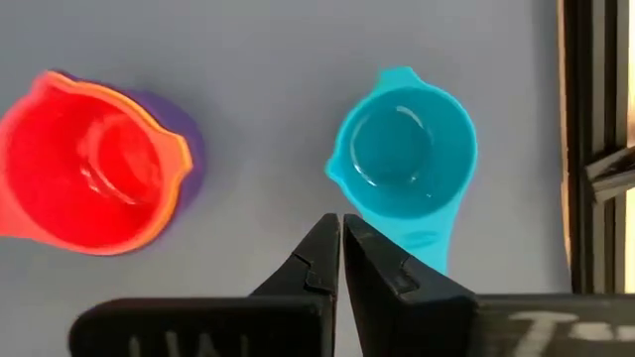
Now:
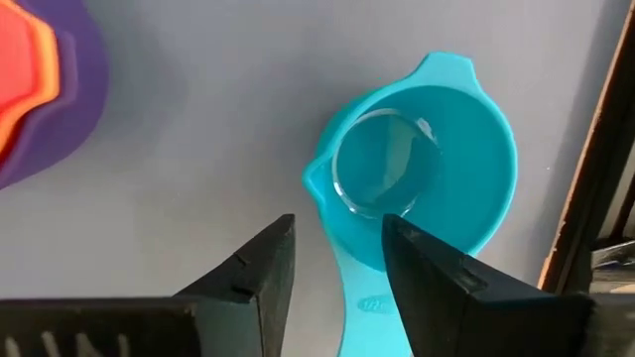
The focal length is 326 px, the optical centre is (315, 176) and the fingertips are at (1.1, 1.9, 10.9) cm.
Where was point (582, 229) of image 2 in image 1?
[578, 151]
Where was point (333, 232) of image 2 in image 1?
[355, 201]
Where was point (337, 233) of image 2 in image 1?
[359, 201]
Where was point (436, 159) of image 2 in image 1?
[428, 132]
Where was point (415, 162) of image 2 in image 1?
[414, 137]
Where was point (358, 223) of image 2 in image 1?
[375, 190]
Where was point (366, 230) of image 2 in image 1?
[382, 194]
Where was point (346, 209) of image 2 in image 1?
[365, 182]
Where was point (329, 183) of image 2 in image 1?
[350, 168]
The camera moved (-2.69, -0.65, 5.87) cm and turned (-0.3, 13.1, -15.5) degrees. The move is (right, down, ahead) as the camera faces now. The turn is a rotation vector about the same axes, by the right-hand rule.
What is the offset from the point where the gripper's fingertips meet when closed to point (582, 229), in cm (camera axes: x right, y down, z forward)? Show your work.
Match in image 1: (578, 151)
Lens distortion: small
Corrected for the turn = (578, 151) rotated by (0.3, -13.1, 15.5) degrees = (471, 205)
Shift in x = 471 - 582 = -111 px
Pixels from centre = 471 - 315 = 156 px
Depth = (focal length * move right - pixels from centre * move ahead) / shift = (326 * (-2.69) - 156 * 5.87) / (-111) = (-876.94 - 915.72) / (-111) = -1792.66 / (-111) = 16.2 cm
Right of the camera: about 13.5 cm
Down from the camera: about 2.7 cm
Offset = (right, down, depth) - fingertips = (13.5, 2.7, 16.2) - (1.1, 1.9, 10.9) = (12.4, 0.8, 5.3) cm
Between the fingers? no
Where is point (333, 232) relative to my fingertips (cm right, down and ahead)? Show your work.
Match in image 1: (355, 201)
Lens distortion: small
Corrected for the turn = (355, 201) rotated by (0.3, -13.1, 15.5) degrees = (273, 199)
Shift in x = 273 - 333 = -60 px
Pixels from centre = 273 - 315 = -42 px
Depth = (focal length * move right - pixels from centre * move ahead) / shift = (326 * (-2.69) - (-42) * 5.87) / (-60) = (-876.94 - (-246.54)) / (-60) = -630.4 / (-60) = 10.5 cm
Right of the camera = (x - centre x) * depth / focal length = (333 - 315) * 10.5 / 326 = 0.6 cm
Down from the camera = (y - centre y) * depth / focal length = (232 - 176) * 10.5 / 326 = 1.8 cm
Offset = (right, down, depth) - fingertips = (0.6, 1.8, 10.5) - (1.1, 1.9, 10.9) = (-0.5, -0.1, -0.4) cm
Between the fingers? yes
